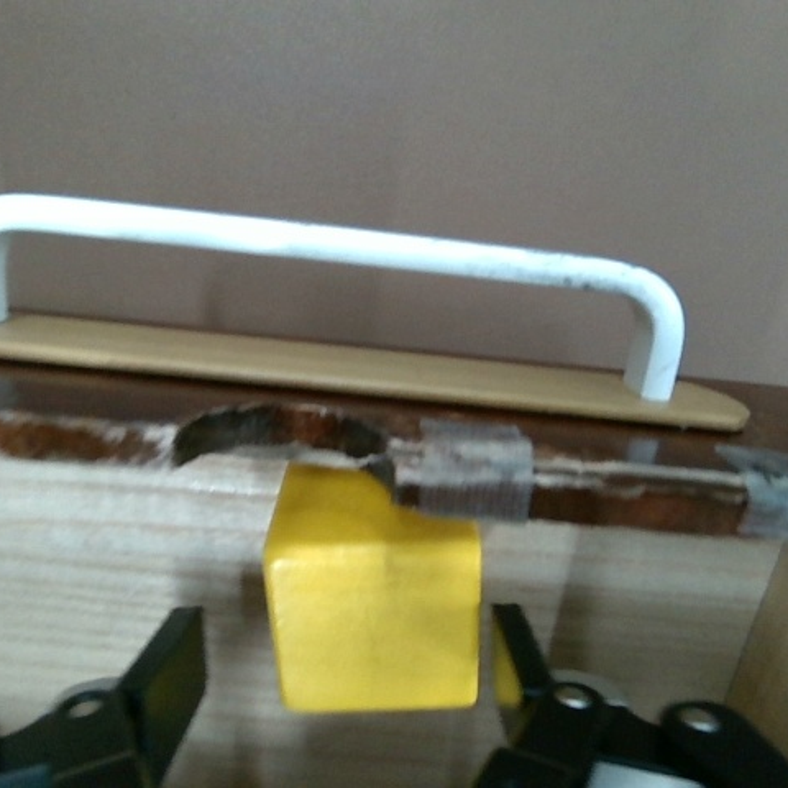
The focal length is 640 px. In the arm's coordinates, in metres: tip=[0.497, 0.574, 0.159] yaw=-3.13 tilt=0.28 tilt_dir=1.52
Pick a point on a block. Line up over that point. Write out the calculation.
Block: pixel (375, 598)
Where the gripper would land: (348, 627)
Gap right in the image ≈ 0.008 m
Gap up in the image ≈ 0.020 m
Image right, in the arm's axes = (cos(yaw), sin(yaw)) = (cos(-3.13), sin(-3.13)) = (-1.000, -0.012)
Image up, in the arm's axes = (-sin(yaw), cos(yaw)) = (0.012, -1.000)
Move = gap right × image right + gap up × image up = 0.008 × (-1.000, -0.012) + 0.020 × (0.012, -1.000) = (-0.008, -0.020) m
Target = tip + move = (0.497, 0.574) + (-0.008, -0.020) = (0.489, 0.554) m
Length of the move = √((-0.008)² + (-0.020)²) = 0.022 m
Lined up already (within 0.02 m)? 0.022 ≥ 0.02, so no
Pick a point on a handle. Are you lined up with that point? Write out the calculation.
Handle: pixel (322, 248)
Where the gripper would land: (348, 627)
Gap right in the image ≈ -0.002 m
Gap up in the image ≈ 0.095 m
Image right, in the arm's axes = (cos(yaw), sin(yaw)) = (cos(-3.13), sin(-3.13)) = (-1.000, -0.012)
Image up, in the arm's axes = (-sin(yaw), cos(yaw)) = (0.012, -1.000)
Move = gap right × image right + gap up × image up = -0.002 × (-1.000, -0.012) + 0.095 × (0.012, -1.000) = (0.003, -0.095) m
Target = tip + move = (0.497, 0.574) + (0.003, -0.095) = (0.500, 0.479) m
Length of the move = √(0.003² + (-0.095)²) = 0.095 m
Lined up (within 0.02 m)? 0.095 ≥ 0.02, so no
